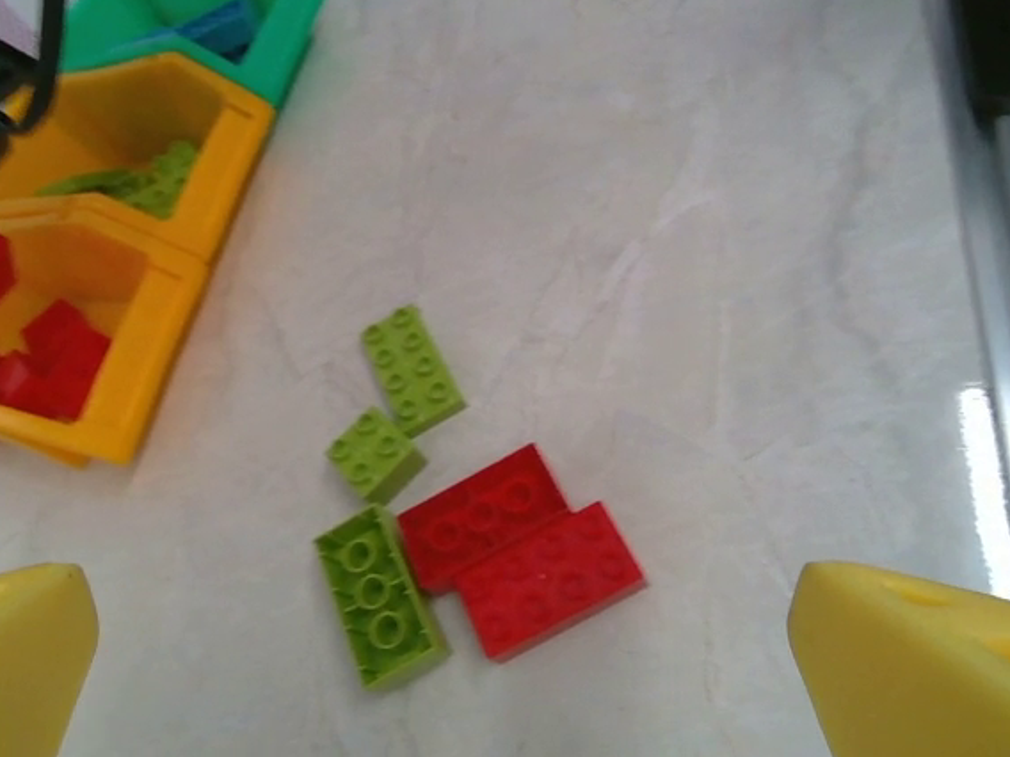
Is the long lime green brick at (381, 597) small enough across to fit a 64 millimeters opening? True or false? True
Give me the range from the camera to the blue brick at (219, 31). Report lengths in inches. The blue brick at (219, 31) sits about 19.0 inches away.
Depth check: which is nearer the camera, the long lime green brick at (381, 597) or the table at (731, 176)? The long lime green brick, I think.
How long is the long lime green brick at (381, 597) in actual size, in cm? About 6.5 centimeters, I think.
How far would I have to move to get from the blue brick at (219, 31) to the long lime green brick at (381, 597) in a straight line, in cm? About 40.0 centimeters.
